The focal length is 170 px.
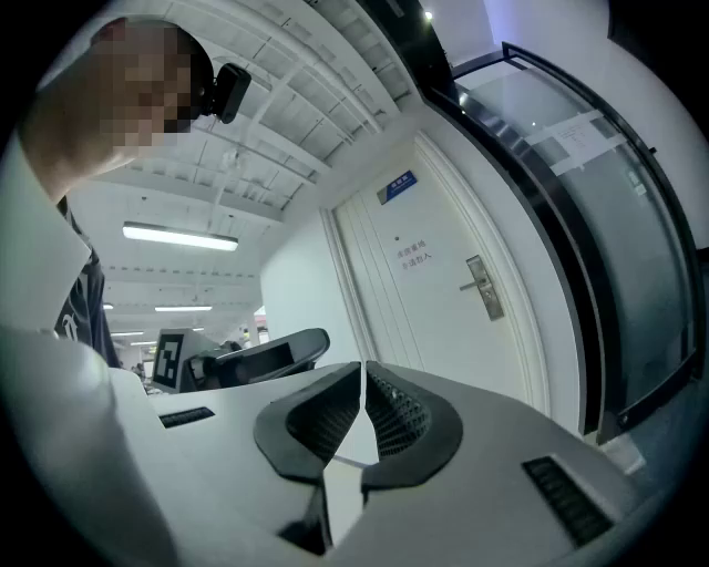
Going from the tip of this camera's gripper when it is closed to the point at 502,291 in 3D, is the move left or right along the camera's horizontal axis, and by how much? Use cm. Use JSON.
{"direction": "right", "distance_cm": 68.7}

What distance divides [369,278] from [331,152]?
4.278ft

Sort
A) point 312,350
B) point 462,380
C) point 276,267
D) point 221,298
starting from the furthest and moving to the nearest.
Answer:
point 221,298 → point 276,267 → point 462,380 → point 312,350

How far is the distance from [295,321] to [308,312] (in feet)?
0.78

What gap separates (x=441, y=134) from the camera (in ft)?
2.60

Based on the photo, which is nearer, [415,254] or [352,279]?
[415,254]

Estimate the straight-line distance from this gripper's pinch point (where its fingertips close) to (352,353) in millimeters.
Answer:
1126

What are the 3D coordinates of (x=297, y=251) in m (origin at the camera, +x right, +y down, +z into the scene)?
(-0.574, -0.287, 1.579)

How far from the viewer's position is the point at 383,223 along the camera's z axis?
1063mm

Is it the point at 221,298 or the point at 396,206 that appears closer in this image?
the point at 396,206

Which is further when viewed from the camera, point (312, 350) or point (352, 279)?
point (352, 279)

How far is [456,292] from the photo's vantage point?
2.571 feet

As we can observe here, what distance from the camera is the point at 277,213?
1821 mm

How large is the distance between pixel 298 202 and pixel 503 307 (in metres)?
1.92

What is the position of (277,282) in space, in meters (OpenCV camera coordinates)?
(-0.883, 0.021, 1.782)

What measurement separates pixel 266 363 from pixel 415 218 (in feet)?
3.35

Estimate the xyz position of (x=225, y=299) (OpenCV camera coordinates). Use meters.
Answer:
(-3.036, 0.431, 3.305)

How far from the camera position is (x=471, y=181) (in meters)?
0.71

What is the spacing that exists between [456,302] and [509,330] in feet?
0.96

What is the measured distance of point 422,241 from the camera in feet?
2.98

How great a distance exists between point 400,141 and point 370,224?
26.43 inches

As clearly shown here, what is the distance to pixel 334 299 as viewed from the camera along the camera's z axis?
125.8 centimetres

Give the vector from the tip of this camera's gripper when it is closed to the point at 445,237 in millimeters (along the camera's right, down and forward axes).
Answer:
(494, -289, 721)

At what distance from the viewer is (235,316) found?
3710 mm

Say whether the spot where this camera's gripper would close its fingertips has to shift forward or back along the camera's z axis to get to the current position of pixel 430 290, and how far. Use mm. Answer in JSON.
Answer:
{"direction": "forward", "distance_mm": 762}

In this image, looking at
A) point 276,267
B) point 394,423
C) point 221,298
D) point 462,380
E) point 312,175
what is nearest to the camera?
point 394,423

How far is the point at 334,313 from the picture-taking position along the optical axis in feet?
4.10
